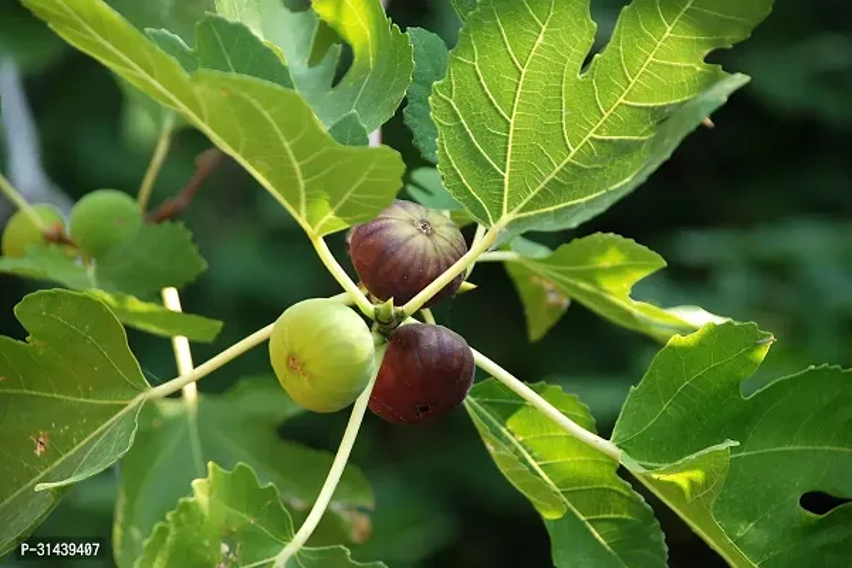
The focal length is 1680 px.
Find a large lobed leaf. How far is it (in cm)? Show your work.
Position in the image: (595, 284)
Edges: (507, 264), (717, 318)
Apparent size = sqrt((717 - 507)^2 + (318 - 264)^2) = 217 px
Real size ≈ 8.9 cm
Distance from the camera = focal length * real size / apparent size = 1680 * 8.9 / 217 = 68.9 cm
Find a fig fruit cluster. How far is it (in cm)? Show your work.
Position in the image: (347, 342)
Edges: (332, 411), (443, 215)
Apparent size = sqrt((443 - 332)^2 + (411 - 215)^2) = 225 px
Real size ≈ 7.9 cm
Distance from the camera = focal length * real size / apparent size = 1680 * 7.9 / 225 = 59.0 cm
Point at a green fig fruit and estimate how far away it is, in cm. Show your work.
Position in the image: (323, 354)
Edges: (304, 301), (340, 409)
Apparent size = sqrt((340 - 304)^2 + (409 - 301)^2) = 114 px
Real size ≈ 3.8 cm
Distance from the camera = focal length * real size / apparent size = 1680 * 3.8 / 114 = 56.0 cm
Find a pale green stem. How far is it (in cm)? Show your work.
Position in the image: (223, 358)
Edges: (146, 398), (348, 294)
Apparent size = sqrt((348 - 146)^2 + (398 - 294)^2) = 227 px
Real size ≈ 8.0 cm
Distance from the camera = focal length * real size / apparent size = 1680 * 8.0 / 227 = 59.2 cm
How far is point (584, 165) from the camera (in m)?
0.587
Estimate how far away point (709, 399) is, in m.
0.610
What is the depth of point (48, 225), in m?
0.817
